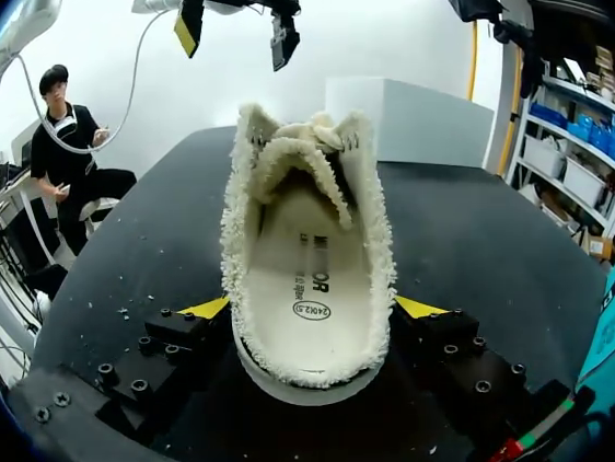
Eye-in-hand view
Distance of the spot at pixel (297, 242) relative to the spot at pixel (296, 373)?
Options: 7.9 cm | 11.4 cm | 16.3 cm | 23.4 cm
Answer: 7.9 cm
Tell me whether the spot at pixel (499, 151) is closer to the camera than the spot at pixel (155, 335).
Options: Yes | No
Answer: No
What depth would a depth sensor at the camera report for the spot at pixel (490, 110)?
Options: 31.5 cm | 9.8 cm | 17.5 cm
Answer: 31.5 cm
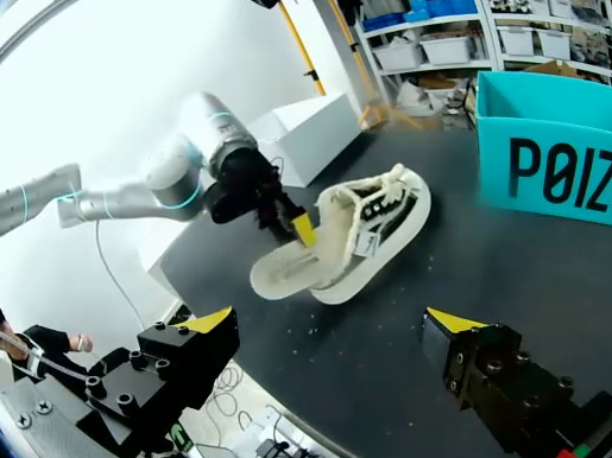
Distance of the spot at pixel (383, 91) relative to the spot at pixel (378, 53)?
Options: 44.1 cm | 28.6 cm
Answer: 44.1 cm
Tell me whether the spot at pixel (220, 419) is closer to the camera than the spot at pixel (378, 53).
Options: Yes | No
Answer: Yes
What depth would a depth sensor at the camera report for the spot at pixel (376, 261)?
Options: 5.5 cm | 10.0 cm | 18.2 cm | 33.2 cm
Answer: 33.2 cm
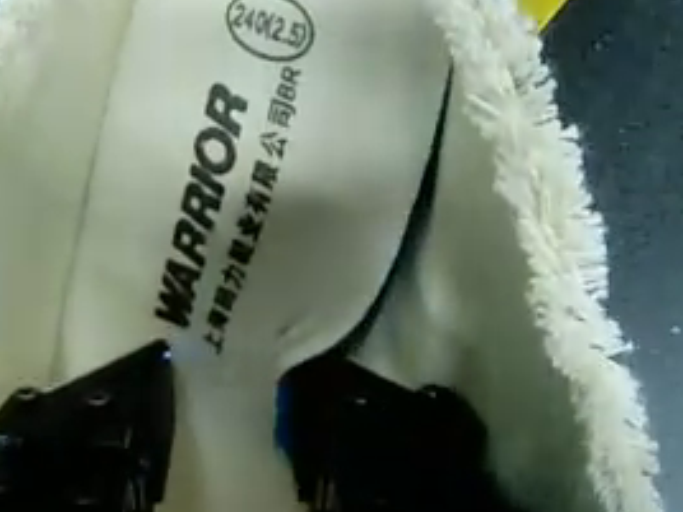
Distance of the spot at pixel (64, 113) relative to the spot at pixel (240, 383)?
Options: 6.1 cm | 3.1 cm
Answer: 6.1 cm
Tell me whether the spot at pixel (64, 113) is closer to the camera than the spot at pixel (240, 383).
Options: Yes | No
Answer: Yes
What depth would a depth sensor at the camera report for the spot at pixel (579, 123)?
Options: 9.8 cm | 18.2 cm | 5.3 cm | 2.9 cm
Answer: 9.8 cm
